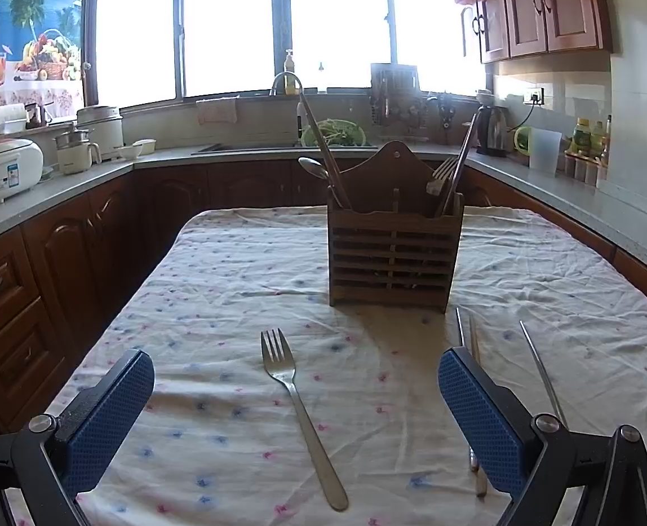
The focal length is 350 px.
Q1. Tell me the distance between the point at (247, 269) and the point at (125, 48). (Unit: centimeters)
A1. 220.3 cm.

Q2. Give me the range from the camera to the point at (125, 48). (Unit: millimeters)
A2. 1701 mm.

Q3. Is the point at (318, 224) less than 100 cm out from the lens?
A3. Yes.

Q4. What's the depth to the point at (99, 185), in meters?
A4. 1.098 m.

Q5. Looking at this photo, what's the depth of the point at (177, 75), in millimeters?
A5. 1806 mm.

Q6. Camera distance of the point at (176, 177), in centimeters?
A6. 136.3 cm.

